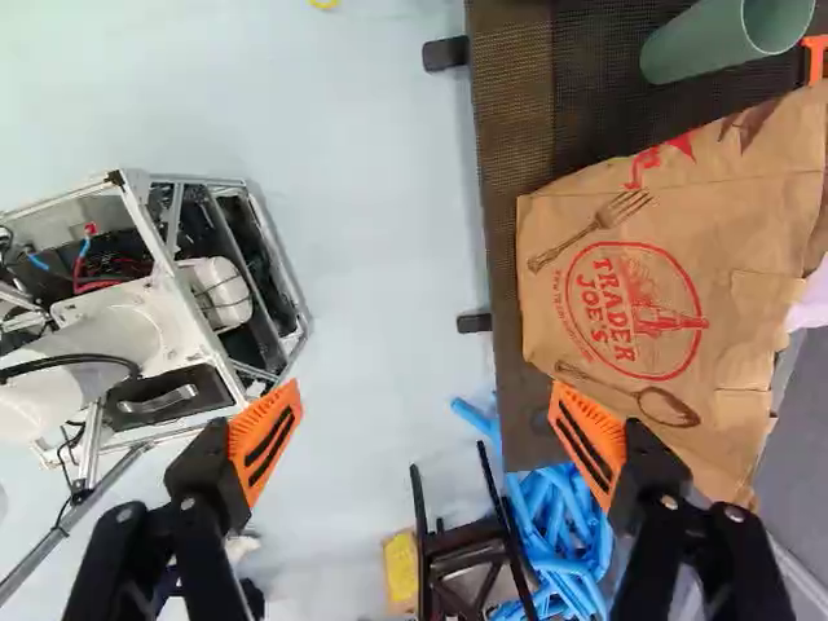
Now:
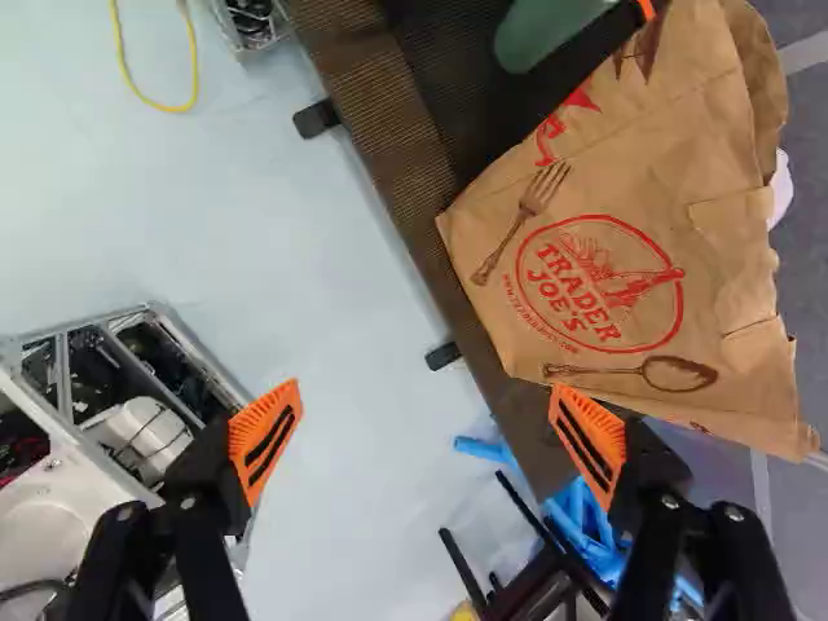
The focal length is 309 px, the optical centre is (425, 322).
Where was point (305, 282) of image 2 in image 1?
[378, 211]
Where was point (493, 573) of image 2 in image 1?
[441, 519]
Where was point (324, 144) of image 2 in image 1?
[441, 82]
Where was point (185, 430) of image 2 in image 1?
[248, 298]
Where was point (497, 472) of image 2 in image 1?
[479, 442]
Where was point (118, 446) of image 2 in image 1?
[198, 290]
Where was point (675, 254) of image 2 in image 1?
[707, 307]
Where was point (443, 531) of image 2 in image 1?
[413, 467]
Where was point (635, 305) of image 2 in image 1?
[657, 338]
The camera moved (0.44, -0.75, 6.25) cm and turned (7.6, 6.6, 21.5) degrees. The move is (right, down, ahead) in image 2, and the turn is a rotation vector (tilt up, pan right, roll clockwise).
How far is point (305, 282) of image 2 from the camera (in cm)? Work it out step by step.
In image 1: (378, 211)
Lens distortion: small
Corrected for the turn = (378, 211) rotated by (-7.6, -6.6, -21.5) degrees = (314, 283)
Parallax in x = 314 - 305 = 9 px, too small to triangulate
Depth by eye ~ 102.0 cm
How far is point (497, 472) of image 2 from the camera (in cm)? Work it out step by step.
In image 1: (479, 442)
Lens distortion: small
Corrected for the turn = (479, 442) rotated by (-7.6, -6.6, -21.5) degrees = (495, 464)
Parallax in y = 464 - 472 = -8 px, too small to triangulate
Depth by eye ~ 141.1 cm
